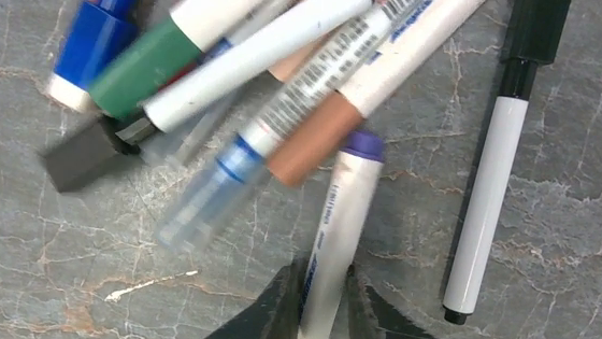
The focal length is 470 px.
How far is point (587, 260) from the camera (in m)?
0.151
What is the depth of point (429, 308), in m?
0.155
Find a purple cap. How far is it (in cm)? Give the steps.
Position in the image: (362, 143)
Opposite edges: (347, 138), (382, 150)
Span in the image = √((382 - 347)² + (150 - 138)²) = 37 px
Actual span ≈ 1.1 cm
Depth = focal length × actual span / span in the image = 470 × 1.1 / 37 = 14.0 cm
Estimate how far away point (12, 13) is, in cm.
14.0
